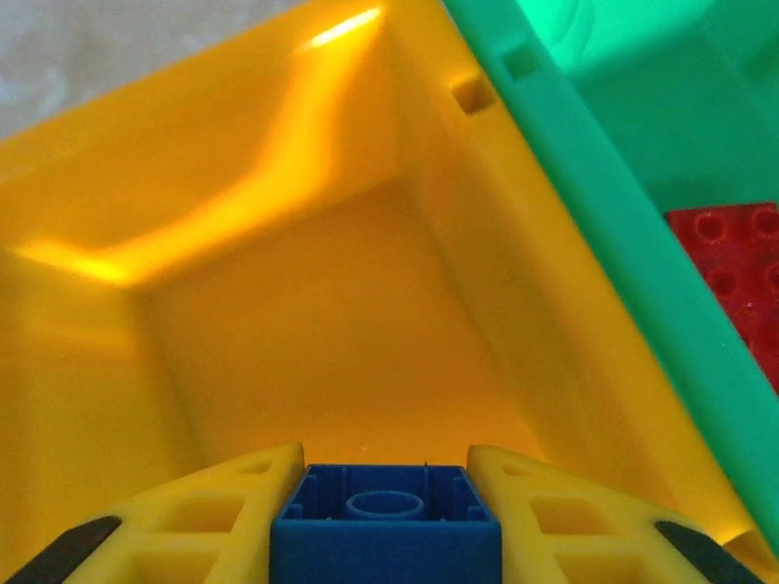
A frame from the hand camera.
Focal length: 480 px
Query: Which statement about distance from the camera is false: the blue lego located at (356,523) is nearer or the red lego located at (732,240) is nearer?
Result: The red lego is nearer
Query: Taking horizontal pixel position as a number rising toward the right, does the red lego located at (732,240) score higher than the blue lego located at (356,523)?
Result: Yes
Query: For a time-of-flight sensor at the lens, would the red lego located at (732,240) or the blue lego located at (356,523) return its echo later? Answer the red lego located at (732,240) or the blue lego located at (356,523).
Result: The red lego
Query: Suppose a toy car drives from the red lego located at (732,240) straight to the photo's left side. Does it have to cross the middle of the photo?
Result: Yes
